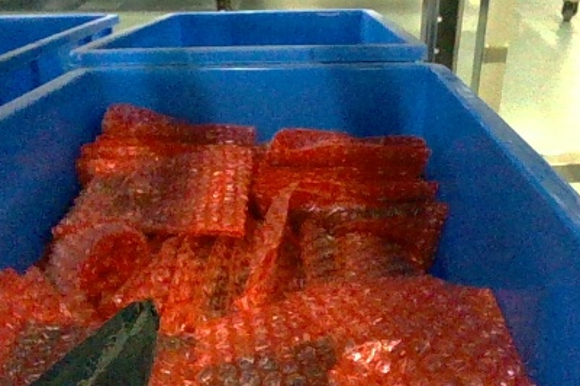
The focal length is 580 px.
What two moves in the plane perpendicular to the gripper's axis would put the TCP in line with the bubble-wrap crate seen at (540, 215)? right by 84 mm, down by 77 mm
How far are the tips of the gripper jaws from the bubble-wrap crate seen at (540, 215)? 190 mm
